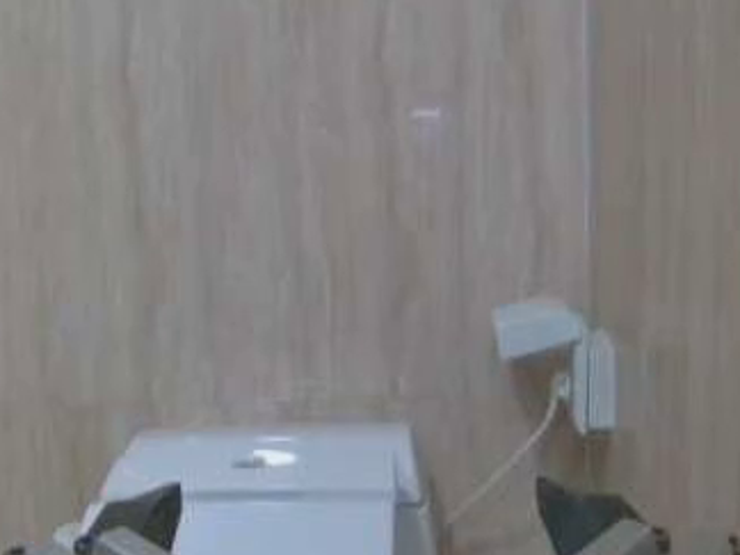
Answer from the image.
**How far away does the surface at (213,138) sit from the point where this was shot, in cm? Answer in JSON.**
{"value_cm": 114}

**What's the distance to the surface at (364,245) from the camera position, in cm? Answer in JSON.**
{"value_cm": 115}

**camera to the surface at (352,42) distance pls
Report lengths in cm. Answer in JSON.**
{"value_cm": 112}

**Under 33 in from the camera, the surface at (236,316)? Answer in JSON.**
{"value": false}

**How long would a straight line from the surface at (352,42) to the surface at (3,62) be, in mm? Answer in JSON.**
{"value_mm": 554}

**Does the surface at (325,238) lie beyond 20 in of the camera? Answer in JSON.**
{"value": true}

